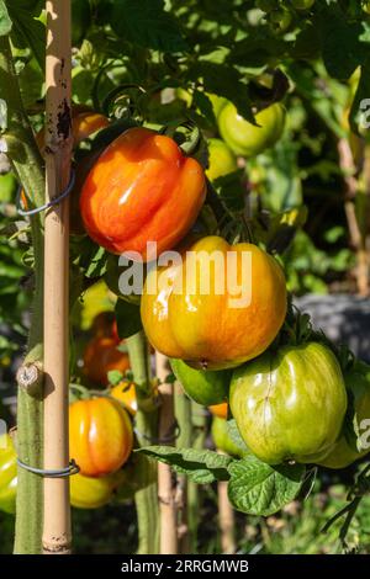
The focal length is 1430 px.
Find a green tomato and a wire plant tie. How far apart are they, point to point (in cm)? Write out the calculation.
Green tomato: pixel (290, 403), depth ≈ 73.0 cm
Wire plant tie: pixel (52, 472), depth ≈ 74.2 cm
Gap in the image plane ≈ 12.8 cm
Depth gap = 74.2 − 73.0 = 1.2 cm
Total distance = √(gap in the image plane² + depth gap²) = √(12.8² + 1.2²) = 12.9 cm
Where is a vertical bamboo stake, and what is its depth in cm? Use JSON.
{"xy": [165, 468], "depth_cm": 97.8}
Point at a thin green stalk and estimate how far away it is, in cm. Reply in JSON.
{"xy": [143, 440], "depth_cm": 95.9}
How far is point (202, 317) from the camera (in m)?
0.72
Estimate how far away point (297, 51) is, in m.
0.89
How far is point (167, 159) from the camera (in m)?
0.72
